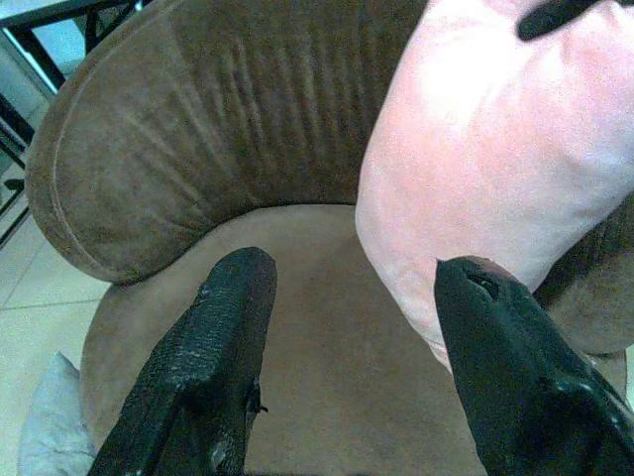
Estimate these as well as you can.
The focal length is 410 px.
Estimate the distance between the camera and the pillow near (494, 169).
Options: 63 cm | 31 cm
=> 31 cm
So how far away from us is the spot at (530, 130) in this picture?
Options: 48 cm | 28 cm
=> 28 cm
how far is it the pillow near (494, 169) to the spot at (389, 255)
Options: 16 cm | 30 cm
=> 16 cm
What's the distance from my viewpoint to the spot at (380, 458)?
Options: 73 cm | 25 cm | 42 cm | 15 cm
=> 42 cm
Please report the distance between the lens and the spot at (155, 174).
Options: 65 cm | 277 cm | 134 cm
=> 65 cm
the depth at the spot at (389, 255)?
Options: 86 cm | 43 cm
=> 43 cm
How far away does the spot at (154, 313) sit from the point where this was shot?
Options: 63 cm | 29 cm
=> 63 cm
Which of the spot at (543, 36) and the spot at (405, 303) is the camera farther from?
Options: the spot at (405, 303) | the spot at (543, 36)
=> the spot at (405, 303)
